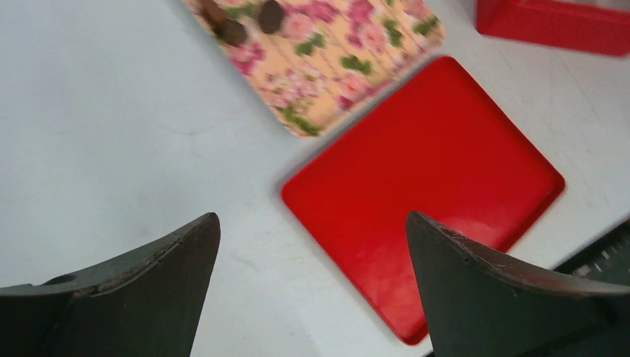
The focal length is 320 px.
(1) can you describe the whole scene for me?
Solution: two black gripper fingers reach in from the bottom over a pale, whitish surface. a flat red rounded-corner piece lies in front of them, with a flower-patterned item just beyond it. part of another red object shows at the top right, and something dark sits at the right edge.
(2) What's the spacing between the jaw tips and the point seen at (431, 201) (inches)? Round it. Just the number.
Solution: 9
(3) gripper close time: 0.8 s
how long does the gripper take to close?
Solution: 0.8 s
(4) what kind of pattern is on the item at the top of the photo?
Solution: it has a floral pattern with pink flowers and green leaves on a peachy background.
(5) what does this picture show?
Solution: a flat red piece with rounded corners lies on a pale surface near a flower-patterned item, with two dark gripper fingers in the foreground.
